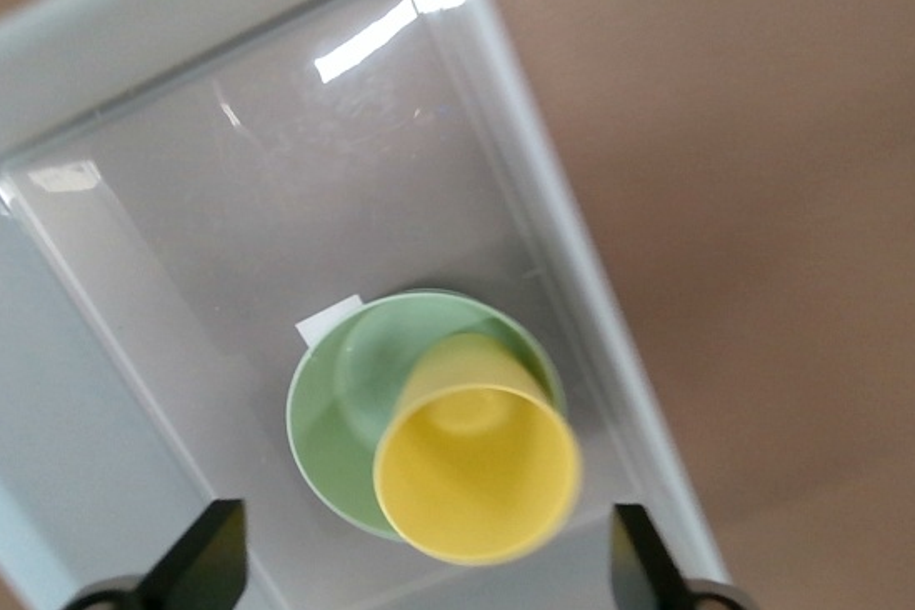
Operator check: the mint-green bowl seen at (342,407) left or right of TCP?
left
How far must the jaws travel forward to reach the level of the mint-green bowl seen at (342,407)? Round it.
16 cm
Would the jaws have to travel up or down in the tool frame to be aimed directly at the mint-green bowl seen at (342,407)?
down
